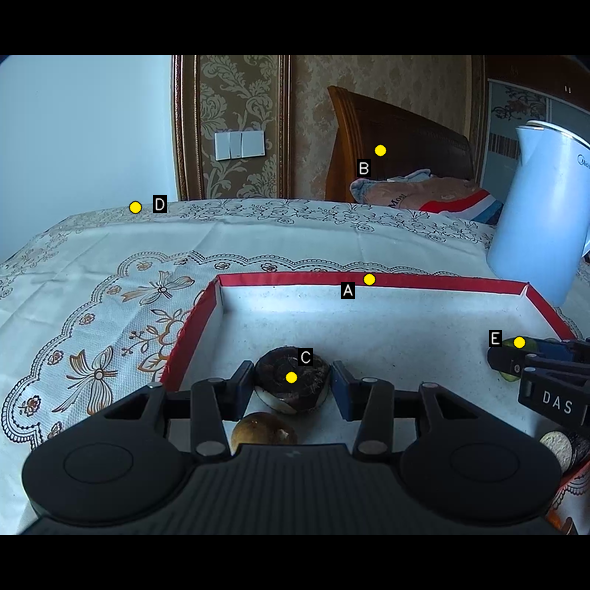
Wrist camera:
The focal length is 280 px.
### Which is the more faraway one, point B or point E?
point B

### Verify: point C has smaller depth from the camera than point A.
yep

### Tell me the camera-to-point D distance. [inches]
19.8

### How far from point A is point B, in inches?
43.8

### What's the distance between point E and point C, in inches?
6.5

